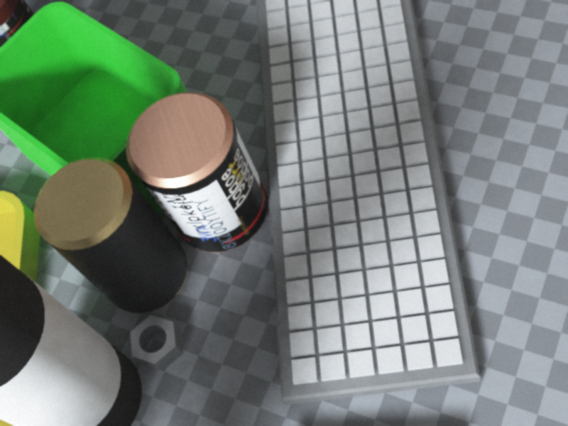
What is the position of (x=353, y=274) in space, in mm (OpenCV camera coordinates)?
(48, 43, 573)

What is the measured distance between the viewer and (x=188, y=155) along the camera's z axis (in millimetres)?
534

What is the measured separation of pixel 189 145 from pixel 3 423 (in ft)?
0.789

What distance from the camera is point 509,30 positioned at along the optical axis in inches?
25.96

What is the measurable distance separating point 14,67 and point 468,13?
369 mm

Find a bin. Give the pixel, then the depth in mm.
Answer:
(77, 90), 722 mm

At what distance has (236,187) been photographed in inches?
22.14

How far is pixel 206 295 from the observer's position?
609 millimetres

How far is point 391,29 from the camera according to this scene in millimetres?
663

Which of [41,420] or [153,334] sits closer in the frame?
[41,420]

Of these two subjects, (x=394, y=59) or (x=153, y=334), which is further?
(x=394, y=59)

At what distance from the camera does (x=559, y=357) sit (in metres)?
0.536

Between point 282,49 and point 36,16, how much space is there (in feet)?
0.647

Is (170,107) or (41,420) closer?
(41,420)

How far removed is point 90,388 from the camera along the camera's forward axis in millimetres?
511

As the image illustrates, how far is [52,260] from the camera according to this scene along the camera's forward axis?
2.135 feet

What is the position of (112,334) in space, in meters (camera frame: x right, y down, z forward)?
(-0.126, 0.090, 0.610)

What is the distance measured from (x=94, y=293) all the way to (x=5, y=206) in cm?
11.1
